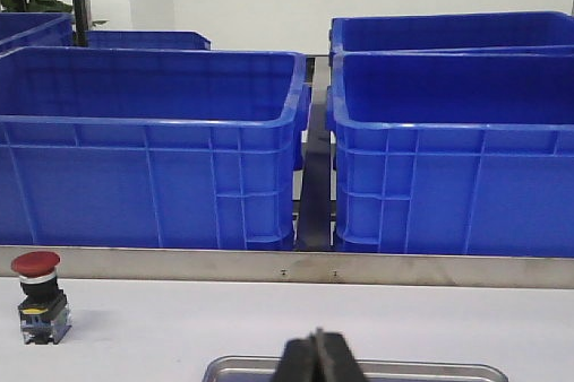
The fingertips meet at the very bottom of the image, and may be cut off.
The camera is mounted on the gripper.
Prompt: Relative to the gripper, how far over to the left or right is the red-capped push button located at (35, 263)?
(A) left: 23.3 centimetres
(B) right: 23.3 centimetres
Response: A

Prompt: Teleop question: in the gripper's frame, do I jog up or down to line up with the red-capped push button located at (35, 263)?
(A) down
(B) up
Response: A

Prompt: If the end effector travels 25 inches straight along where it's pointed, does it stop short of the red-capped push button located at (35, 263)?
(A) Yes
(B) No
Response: B

